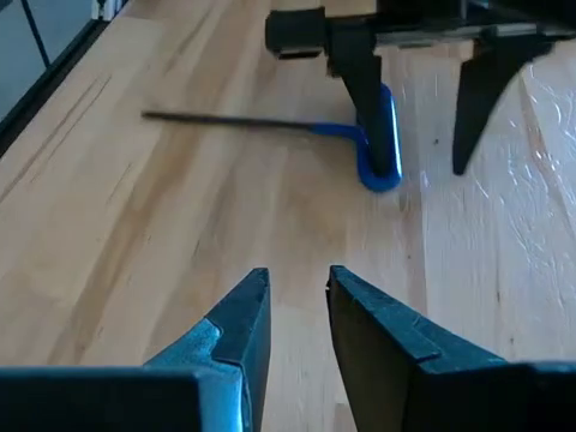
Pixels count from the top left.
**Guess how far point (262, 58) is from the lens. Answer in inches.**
12.9 in

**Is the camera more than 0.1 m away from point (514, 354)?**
yes

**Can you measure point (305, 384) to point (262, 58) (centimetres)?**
25.9 cm

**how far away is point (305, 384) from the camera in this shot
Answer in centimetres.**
17.7 cm

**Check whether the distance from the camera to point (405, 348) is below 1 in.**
no

